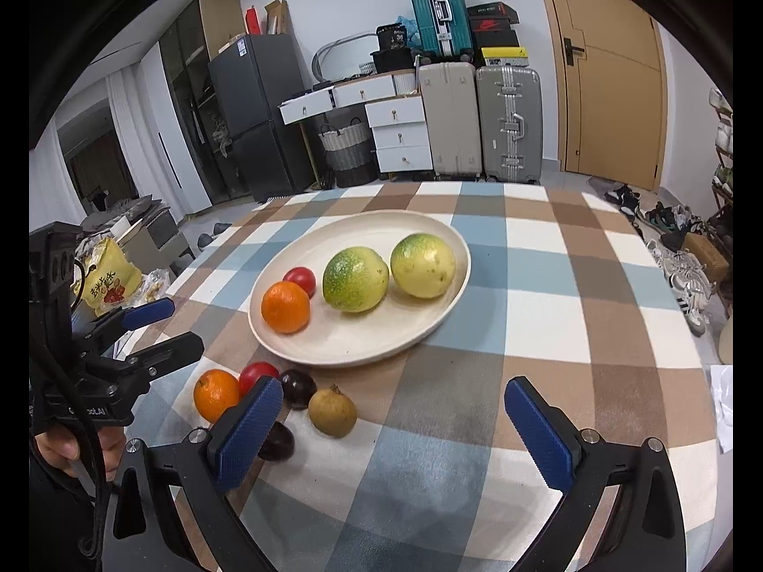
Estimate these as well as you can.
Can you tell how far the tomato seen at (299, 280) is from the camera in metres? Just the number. 0.24
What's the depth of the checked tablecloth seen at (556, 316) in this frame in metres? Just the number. 0.20
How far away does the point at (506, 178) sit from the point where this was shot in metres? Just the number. 1.48
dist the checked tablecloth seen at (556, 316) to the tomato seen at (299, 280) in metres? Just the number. 0.23
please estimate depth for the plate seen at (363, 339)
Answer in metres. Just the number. 0.22
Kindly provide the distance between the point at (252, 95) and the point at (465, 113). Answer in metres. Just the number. 1.66
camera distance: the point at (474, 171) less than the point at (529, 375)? Nope
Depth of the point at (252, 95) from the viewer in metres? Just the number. 1.45
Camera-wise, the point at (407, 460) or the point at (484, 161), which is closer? point at (407, 460)
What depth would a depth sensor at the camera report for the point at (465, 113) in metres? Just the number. 1.28
